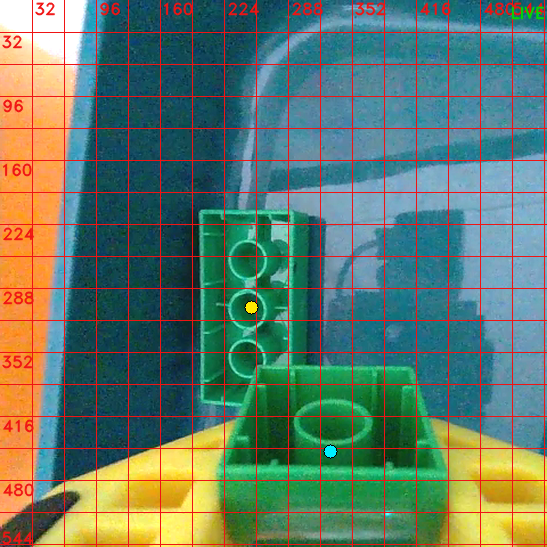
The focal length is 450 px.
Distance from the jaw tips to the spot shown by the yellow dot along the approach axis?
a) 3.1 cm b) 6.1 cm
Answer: b
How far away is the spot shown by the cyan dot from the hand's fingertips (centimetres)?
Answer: 2.3 cm.
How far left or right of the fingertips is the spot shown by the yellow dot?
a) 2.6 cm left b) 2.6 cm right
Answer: a
